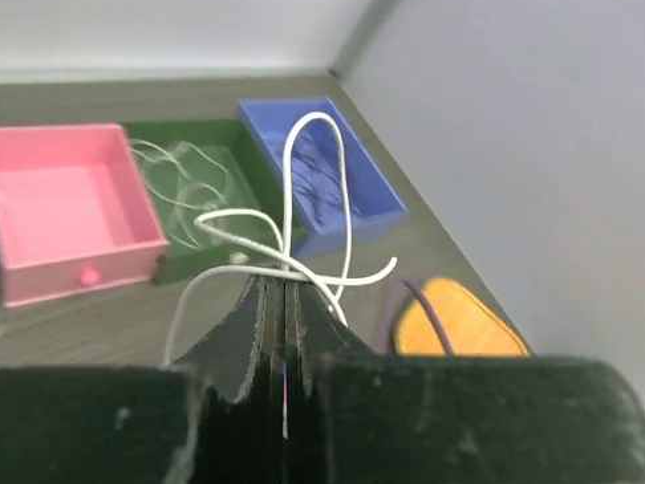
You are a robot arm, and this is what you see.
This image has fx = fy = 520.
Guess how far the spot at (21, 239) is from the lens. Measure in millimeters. Roughly 521 mm.
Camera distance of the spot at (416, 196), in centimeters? Roughly 90.4 cm.
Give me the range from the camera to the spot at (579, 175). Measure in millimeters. Roughly 764 mm.
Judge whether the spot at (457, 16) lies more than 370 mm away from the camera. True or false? True.
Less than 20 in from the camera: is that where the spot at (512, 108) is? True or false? False.
